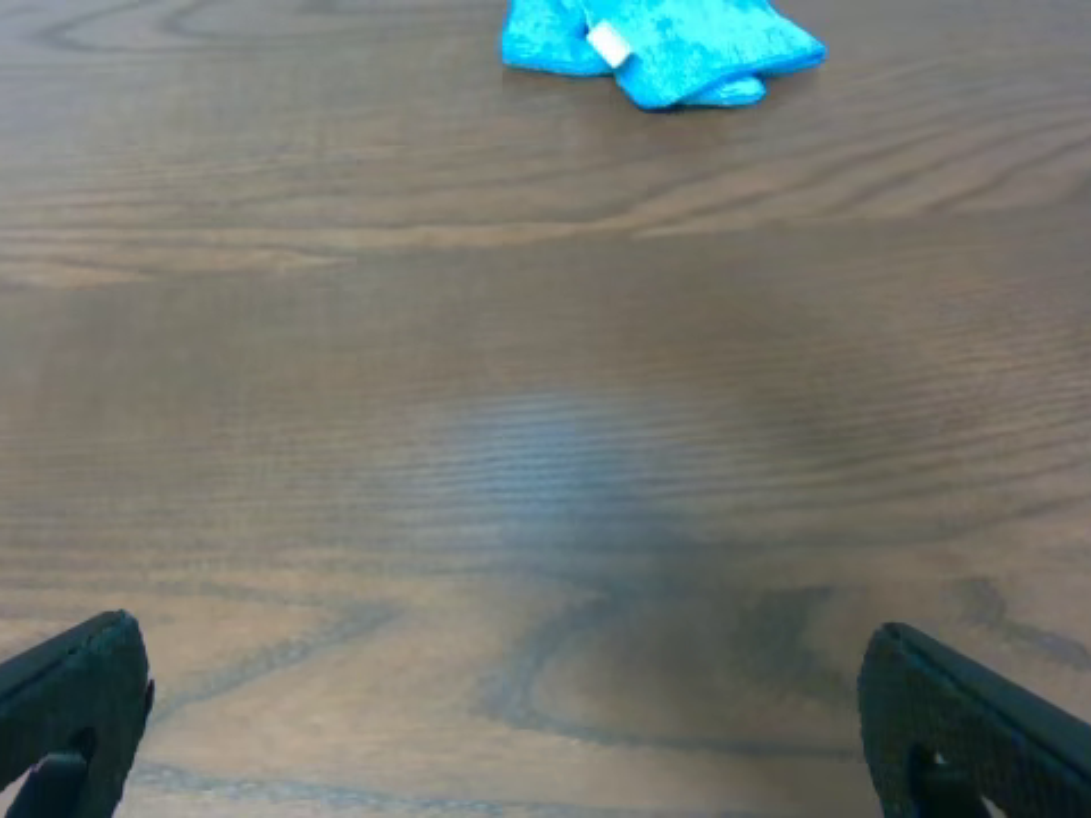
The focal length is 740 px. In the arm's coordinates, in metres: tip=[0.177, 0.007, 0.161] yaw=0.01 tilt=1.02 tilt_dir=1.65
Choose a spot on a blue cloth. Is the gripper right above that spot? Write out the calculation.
Blue cloth: at (708, 44)
Spot straight below the gripper: (556, 806)
Offset right in the picture ≈ 0.095 m
Offset up in the picture ≈ 0.352 m
Picture right, in the arm's axes = (cos(yaw), sin(yaw)) = (cos(0.01), sin(0.01)) = (1.000, 0.010)
Picture up, in the arm's axes = (-sin(yaw), cos(yaw)) = (-0.010, 1.000)
Move = offset right * picture right + offset up * picture up = 0.095 * (1.000, 0.010) + 0.352 * (-0.010, 1.000) = (0.091, 0.353) m
Goal = tip + move = (0.177, 0.007) + (0.091, 0.353) = (0.268, 0.360) m
Distance to move = sqrt(0.091^2 + 0.353^2) = 0.365 m
Lined up (within 0.02 m)? 0.365 >= 0.02, so no
